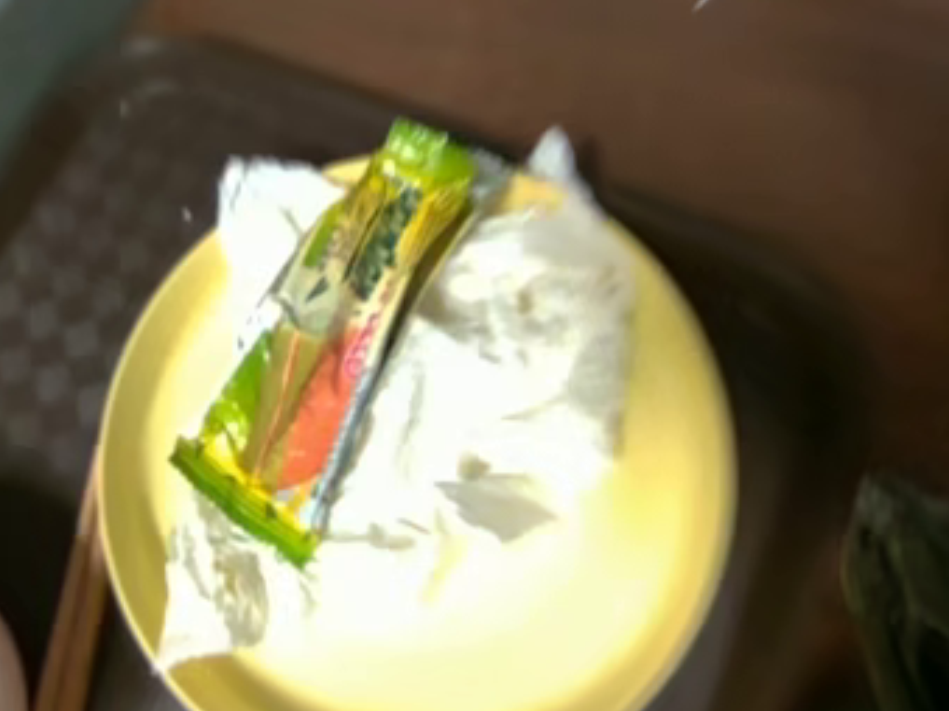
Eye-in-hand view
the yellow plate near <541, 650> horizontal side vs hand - right
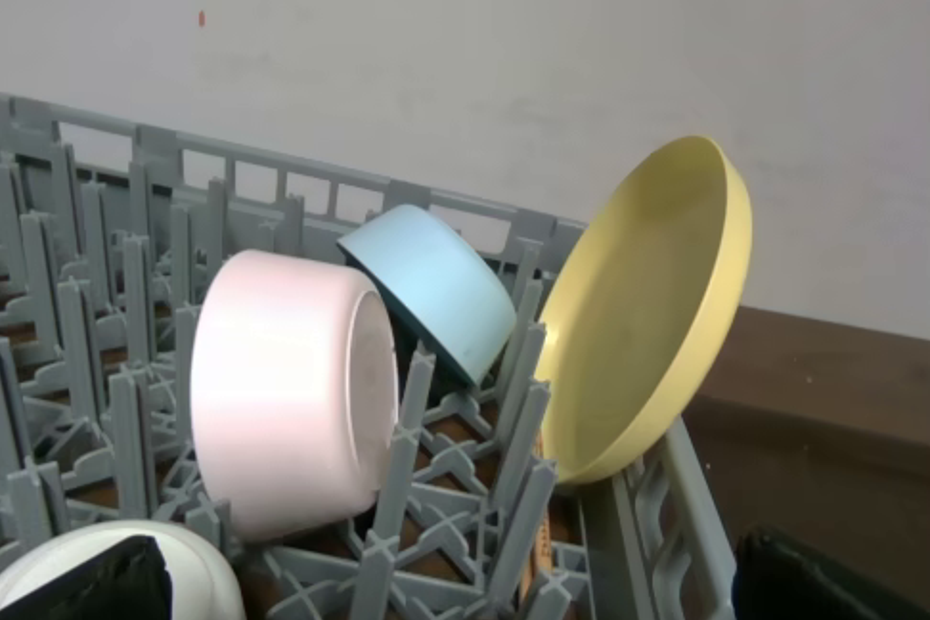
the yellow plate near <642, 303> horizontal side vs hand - right
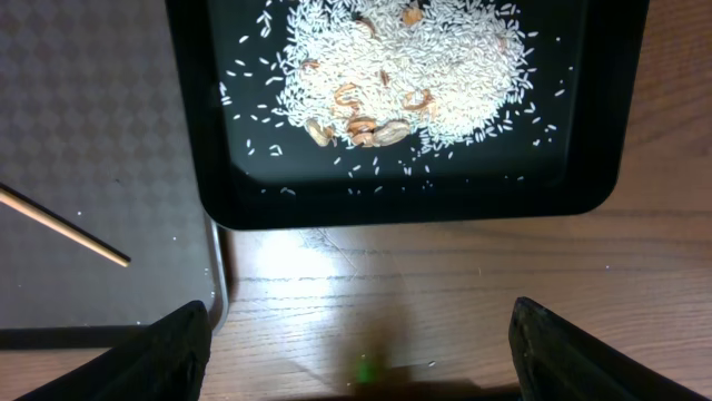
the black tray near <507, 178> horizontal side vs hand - right
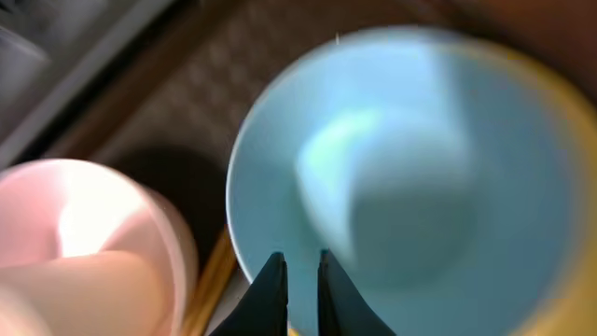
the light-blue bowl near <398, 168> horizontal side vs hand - right
